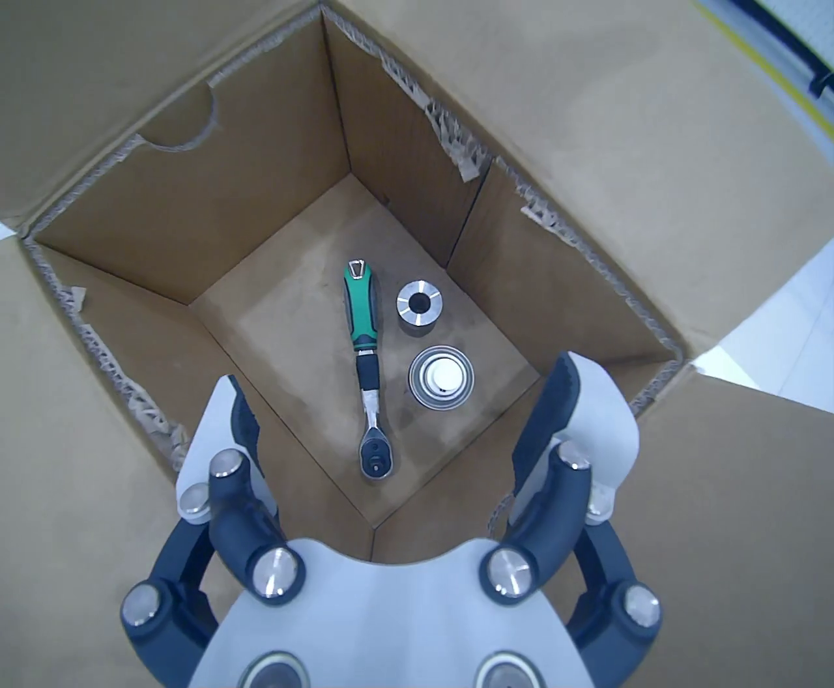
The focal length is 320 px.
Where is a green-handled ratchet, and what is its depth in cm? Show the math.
Pixel: (360, 290)
Opposite edges: (356, 259), (377, 479)
Apparent span = sqrt((377 - 356)^2 + (479 - 259)^2) = 221 px
Real span: about 19.7 cm
Distance = focal length * real span / apparent span = 320 * 19.7 / 221 = 28.5 cm
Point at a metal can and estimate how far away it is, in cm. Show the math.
Pixel: (441, 376)
Opposite edges: (408, 377), (474, 377)
Apparent span = 474 - 408 = 66 px
Real span: about 4.3 cm
Distance = focal length * real span / apparent span = 320 * 4.3 / 66 = 20.8 cm
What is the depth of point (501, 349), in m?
0.308
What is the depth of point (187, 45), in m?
0.160
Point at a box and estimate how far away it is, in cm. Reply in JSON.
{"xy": [595, 182], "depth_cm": 14.9}
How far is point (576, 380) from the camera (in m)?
0.084
